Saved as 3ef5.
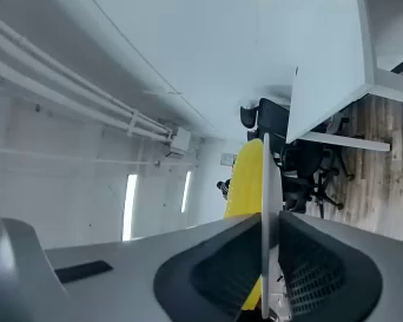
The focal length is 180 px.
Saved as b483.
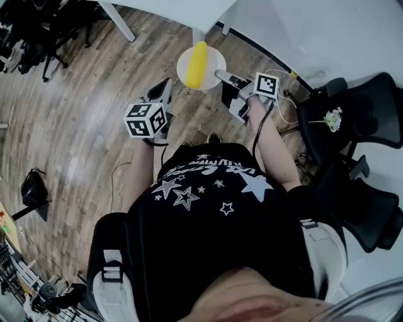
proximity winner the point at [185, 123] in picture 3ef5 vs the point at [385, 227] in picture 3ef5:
point at [385, 227] in picture 3ef5
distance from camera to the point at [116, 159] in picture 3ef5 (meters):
3.49
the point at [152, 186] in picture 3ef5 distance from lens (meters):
4.96
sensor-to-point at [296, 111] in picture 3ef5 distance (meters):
0.88
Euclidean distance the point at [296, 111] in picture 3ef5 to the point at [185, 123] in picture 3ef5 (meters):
3.90
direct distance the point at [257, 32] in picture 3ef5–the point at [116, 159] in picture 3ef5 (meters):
3.31
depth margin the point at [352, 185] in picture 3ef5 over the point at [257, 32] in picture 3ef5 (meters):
0.38
